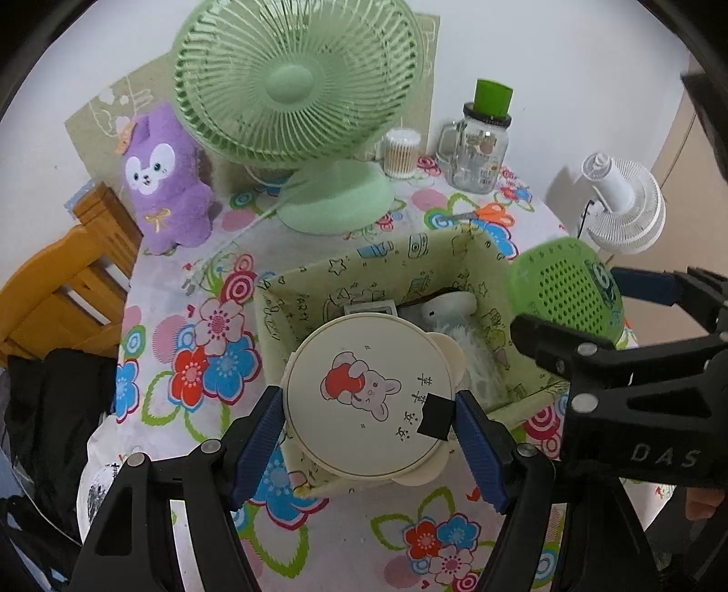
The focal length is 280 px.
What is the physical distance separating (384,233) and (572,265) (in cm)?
25.7

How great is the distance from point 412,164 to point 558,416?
0.409m

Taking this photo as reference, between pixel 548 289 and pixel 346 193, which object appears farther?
pixel 346 193

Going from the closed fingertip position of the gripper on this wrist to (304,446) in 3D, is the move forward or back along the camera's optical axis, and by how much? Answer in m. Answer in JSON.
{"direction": "back", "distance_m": 0.026}

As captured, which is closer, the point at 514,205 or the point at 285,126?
the point at 285,126

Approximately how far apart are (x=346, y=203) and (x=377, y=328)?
0.279 meters

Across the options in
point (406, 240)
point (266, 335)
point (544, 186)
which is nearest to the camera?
point (266, 335)

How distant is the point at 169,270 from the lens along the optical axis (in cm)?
33.4

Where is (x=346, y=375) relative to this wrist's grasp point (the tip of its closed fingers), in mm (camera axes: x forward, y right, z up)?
(-14, -8, 10)

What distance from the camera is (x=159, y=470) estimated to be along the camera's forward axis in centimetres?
6.2

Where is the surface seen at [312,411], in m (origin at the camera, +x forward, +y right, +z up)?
(0.110, -0.023, -0.039)

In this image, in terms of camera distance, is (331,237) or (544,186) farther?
(544,186)

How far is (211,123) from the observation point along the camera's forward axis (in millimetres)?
166

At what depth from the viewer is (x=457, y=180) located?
15.36 inches

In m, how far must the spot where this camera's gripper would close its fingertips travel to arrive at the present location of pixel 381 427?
0.026

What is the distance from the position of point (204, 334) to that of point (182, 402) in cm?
8.4

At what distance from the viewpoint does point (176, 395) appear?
0.815 feet

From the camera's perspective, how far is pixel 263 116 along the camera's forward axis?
0.168 meters

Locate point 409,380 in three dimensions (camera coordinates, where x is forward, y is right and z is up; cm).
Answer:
(11.6, 1.8, -2.6)

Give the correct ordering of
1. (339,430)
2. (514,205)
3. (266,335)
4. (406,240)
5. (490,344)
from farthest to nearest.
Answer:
(514,205)
(490,344)
(406,240)
(266,335)
(339,430)

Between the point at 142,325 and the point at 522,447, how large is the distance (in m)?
0.416

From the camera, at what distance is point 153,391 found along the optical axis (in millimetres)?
248

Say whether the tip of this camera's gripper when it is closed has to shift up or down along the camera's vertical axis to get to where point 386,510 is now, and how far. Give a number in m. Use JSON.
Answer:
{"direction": "down", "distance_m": 0.132}

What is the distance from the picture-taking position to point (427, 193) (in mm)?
396

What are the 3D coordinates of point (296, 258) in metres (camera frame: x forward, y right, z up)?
(0.333, -0.087, 0.074)

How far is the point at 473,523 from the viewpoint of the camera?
0.189 m

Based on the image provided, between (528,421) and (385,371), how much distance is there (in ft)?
0.686
